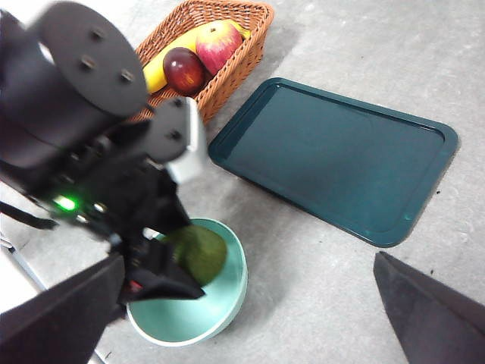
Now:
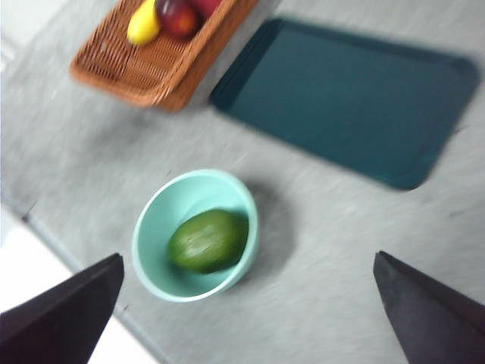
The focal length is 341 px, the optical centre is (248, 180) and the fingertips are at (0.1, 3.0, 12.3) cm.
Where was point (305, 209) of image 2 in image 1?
[292, 261]
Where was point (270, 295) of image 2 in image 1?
[253, 346]
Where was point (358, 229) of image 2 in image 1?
[341, 283]
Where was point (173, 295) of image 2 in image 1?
[161, 340]
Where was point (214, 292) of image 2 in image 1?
[200, 339]
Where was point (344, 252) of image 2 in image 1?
[327, 305]
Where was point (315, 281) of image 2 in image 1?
[299, 333]
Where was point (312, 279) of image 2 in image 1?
[296, 331]
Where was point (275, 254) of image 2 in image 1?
[261, 305]
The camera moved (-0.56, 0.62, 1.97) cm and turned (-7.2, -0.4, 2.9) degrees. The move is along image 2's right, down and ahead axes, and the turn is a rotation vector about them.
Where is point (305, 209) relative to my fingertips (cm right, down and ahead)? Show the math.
Same point in image 1: (292, 261)
Lens distortion: small
With the camera's turn undone = (292, 261) rotated by (7.2, 0.4, -2.9) degrees = (296, 215)
Disparity in x = 296 - 305 = -9 px, too small to triangulate
Depth by eye ~ 33.7 cm
Right of the camera = (x - centre x) * depth / focal length = (305 - 248) * 33.7 / 341 = 5.6 cm
Down from the camera = (y - centre y) * depth / focal length = (209 - 180) * 33.7 / 341 = 2.9 cm
Offset = (right, down, depth) - fingertips = (5.6, 2.9, 33.7) - (0.1, 3.0, 12.3) = (5.5, -0.1, 21.4) cm
Between the fingers? no
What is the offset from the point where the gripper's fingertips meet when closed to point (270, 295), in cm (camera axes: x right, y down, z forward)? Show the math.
Same point in image 1: (253, 346)
Lens distortion: small
With the camera's turn undone = (253, 346) rotated by (7.2, 0.4, -2.9) degrees = (262, 295)
Disparity in x = 262 - 270 = -8 px, too small to triangulate
Depth by eye ~ 31.4 cm
Right of the camera = (x - centre x) * depth / focal length = (270 - 248) * 31.4 / 341 = 2.0 cm
Down from the camera = (y - centre y) * depth / focal length = (295 - 180) * 31.4 / 341 = 10.6 cm
Offset = (right, down, depth) - fingertips = (2.0, 10.6, 31.4) - (0.1, 3.0, 12.3) = (1.9, 7.6, 19.1) cm
Between the fingers? no
